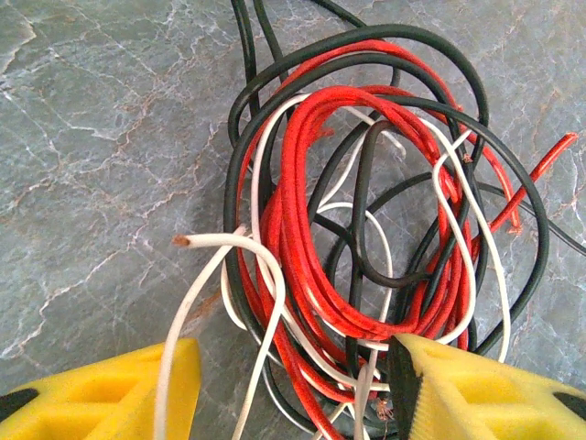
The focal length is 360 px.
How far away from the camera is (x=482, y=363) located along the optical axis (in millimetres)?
73

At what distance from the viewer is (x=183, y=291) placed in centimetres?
10.5

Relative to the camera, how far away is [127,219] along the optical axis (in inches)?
4.06

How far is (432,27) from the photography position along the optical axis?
0.622 ft

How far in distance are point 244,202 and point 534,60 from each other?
8.84 inches

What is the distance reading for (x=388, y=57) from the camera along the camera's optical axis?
116 mm

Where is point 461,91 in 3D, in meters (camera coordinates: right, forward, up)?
(0.090, 0.186, 0.067)

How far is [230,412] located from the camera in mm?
102

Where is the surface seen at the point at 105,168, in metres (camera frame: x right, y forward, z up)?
(-0.053, 0.104, 0.015)

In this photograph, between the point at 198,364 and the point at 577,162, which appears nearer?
the point at 198,364

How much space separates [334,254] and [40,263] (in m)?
0.09

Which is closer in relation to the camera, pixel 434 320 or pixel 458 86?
pixel 434 320

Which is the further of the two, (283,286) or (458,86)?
(458,86)

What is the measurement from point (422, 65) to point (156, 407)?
12.5 centimetres

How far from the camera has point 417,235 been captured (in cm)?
14.8

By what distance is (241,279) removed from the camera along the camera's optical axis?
0.307ft

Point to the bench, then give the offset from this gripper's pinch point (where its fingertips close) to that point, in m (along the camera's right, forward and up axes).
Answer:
(92,137), offset (-0.058, 0.011, 0.059)
